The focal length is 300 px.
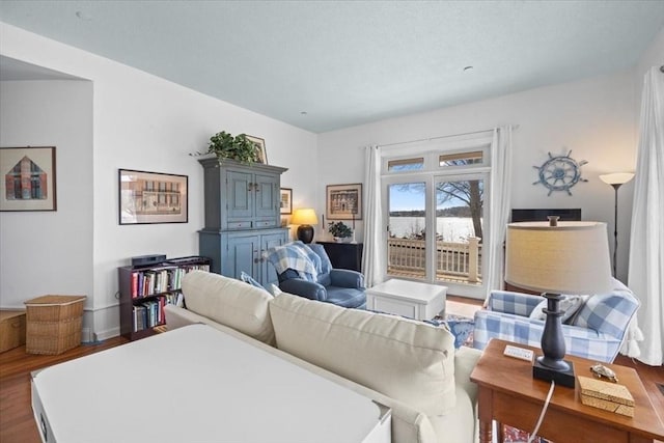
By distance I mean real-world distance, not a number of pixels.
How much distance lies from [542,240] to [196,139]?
150 inches

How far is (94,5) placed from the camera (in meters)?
2.20

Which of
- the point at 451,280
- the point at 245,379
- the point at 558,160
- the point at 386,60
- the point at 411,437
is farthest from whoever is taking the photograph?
the point at 451,280

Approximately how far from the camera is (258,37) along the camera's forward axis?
2.60 metres

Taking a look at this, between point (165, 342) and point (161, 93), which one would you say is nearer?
point (165, 342)

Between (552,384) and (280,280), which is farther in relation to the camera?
(280,280)

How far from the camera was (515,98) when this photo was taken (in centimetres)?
386

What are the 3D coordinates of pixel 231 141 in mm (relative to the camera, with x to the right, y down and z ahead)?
(-1270, -1013, 3760)

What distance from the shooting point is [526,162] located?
3.81m

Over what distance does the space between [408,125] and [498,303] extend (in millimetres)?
3176

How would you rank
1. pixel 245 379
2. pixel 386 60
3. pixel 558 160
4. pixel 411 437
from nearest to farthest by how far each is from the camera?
pixel 411 437 < pixel 245 379 < pixel 386 60 < pixel 558 160

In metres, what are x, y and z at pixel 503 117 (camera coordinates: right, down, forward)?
(2.28, -1.38, 3.94)

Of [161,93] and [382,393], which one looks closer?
[382,393]

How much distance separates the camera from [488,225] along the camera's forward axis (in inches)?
165

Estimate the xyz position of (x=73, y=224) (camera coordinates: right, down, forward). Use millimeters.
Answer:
(-2541, 31, 2910)

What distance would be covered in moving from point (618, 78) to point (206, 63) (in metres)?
4.45

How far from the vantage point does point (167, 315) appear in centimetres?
170

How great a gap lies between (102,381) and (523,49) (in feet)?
12.4

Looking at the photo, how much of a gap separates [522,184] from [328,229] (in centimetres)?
318

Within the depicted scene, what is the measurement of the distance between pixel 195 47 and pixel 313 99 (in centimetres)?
160

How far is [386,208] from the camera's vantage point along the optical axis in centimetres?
511

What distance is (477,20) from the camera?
2.37 meters

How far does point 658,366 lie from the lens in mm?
2479
